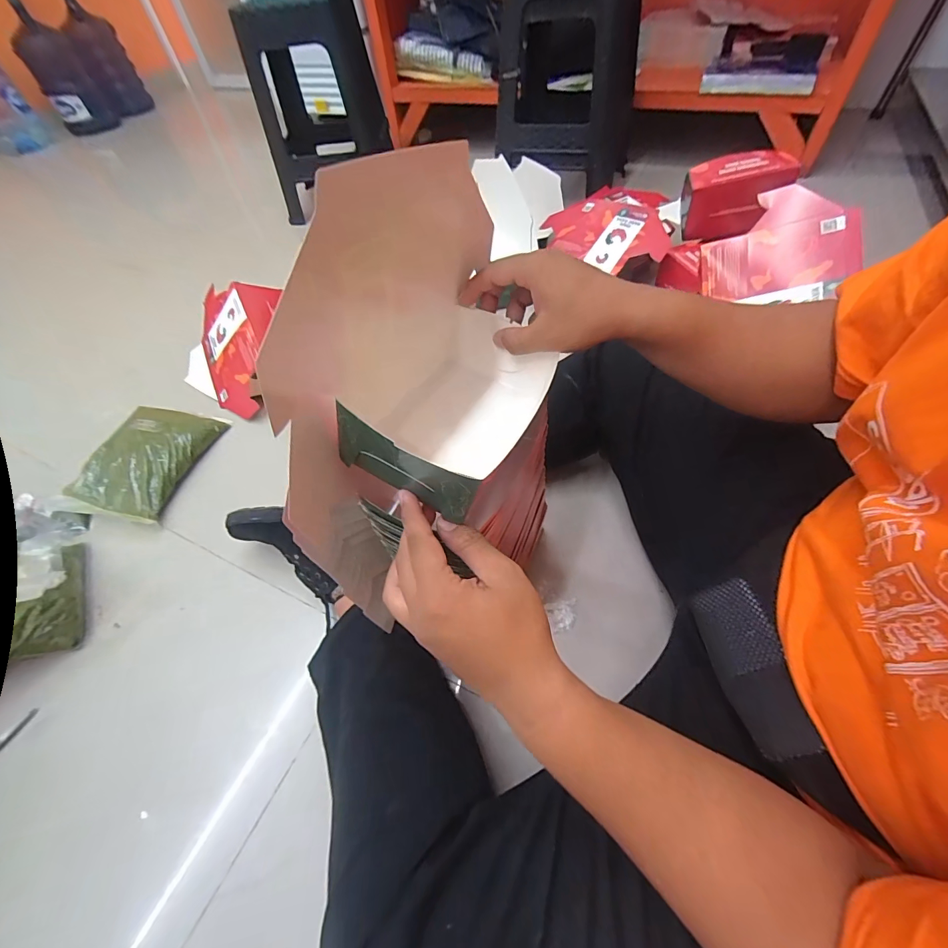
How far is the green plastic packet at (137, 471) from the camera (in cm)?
71.7
